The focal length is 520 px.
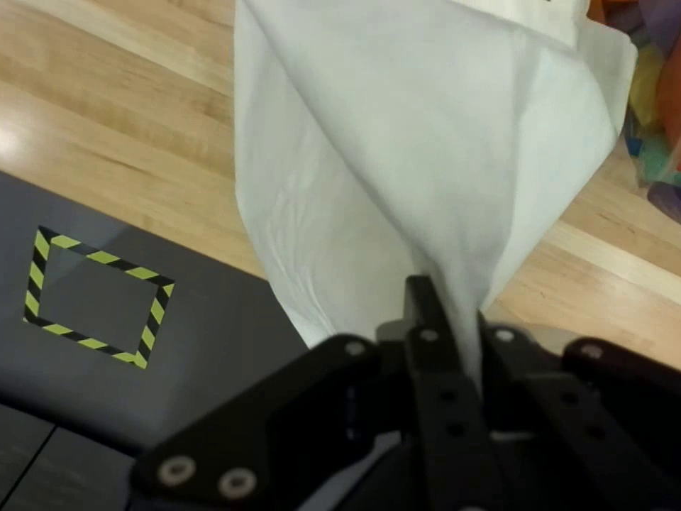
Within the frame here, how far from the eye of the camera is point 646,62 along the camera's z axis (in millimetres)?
351

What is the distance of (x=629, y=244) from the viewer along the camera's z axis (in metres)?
0.52

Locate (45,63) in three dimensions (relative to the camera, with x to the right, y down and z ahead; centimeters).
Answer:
(-26.7, -17.4, 47.5)

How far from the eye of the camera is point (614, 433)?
86mm

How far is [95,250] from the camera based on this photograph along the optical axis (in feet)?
5.87

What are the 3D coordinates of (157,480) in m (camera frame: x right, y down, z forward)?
(-0.028, 0.034, 0.080)

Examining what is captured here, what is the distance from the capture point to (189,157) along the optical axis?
50.7 centimetres

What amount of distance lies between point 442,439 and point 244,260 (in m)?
0.49

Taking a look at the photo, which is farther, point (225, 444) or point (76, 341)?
point (76, 341)

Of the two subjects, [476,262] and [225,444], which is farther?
[476,262]

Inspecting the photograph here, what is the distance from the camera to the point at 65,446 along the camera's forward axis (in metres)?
2.14

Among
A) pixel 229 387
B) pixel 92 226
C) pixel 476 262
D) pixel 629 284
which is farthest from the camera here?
pixel 229 387

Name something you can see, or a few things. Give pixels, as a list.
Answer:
- bag [401,135]

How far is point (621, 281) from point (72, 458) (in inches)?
88.09

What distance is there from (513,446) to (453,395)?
0.01 m

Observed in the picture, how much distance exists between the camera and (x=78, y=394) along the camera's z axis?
84.24 inches

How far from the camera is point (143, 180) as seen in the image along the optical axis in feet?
1.72

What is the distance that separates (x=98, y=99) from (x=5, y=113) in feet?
0.32
